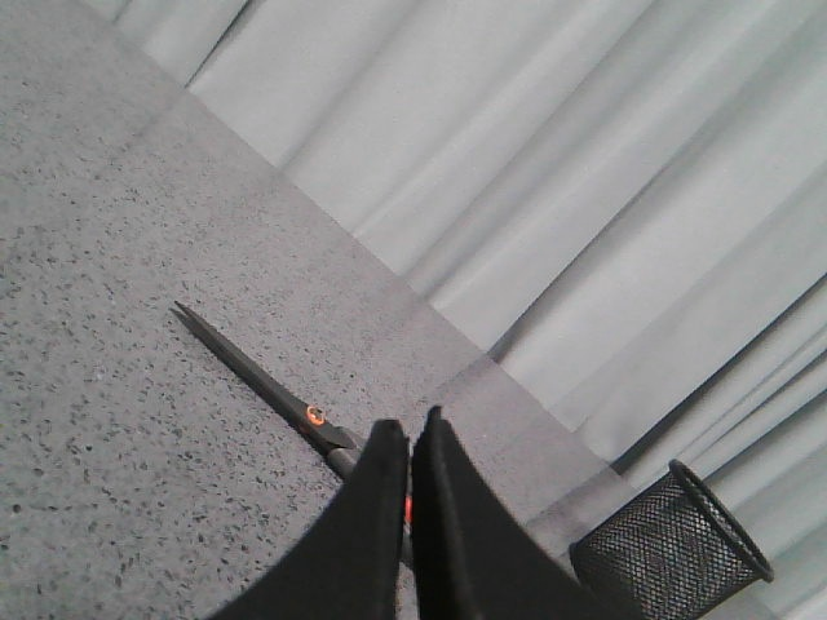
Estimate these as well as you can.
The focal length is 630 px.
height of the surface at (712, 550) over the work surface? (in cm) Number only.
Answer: 8.1
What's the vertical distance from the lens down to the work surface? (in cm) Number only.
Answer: 14.7
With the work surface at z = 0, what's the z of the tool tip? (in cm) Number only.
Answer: 9.9
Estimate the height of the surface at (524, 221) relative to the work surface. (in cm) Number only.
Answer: 12.9
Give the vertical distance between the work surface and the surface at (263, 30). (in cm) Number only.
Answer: 8.4
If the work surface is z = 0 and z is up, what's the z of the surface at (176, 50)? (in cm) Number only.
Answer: 2.2
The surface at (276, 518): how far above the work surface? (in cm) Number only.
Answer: 0.0
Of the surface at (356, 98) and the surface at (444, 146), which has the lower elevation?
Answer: surface at (356, 98)
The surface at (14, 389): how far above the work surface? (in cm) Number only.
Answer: 0.0
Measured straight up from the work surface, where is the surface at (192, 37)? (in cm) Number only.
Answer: 3.9
